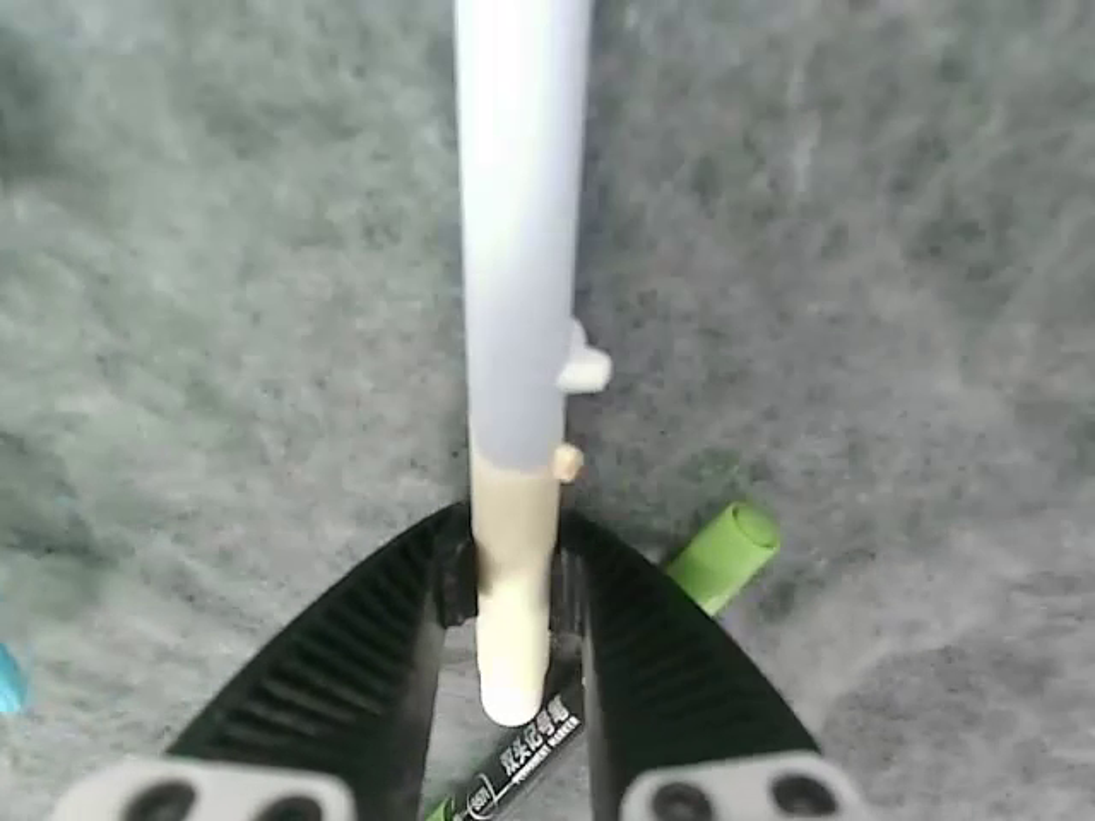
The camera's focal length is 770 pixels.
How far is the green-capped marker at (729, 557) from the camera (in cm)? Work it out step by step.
Actual size ≈ 1.0 cm
Opposite edges: (701, 528), (751, 579)
Apparent size = √((751 − 701)² + (579 − 528)²) = 71 px
Distance from the camera = focal length × actual size / apparent size = 770 × 1.0 / 71 = 10.8 cm
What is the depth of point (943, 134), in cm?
7.5
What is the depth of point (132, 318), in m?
0.095
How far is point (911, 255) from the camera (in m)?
0.083
